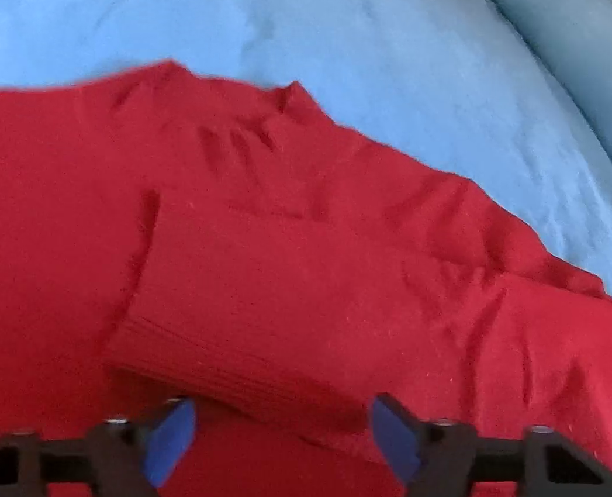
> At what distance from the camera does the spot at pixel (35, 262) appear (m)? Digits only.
0.148
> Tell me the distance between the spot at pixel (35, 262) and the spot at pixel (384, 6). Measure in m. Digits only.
0.473
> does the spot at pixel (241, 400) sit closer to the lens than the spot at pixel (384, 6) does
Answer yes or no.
Yes
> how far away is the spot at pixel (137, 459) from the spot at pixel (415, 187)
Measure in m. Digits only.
0.226
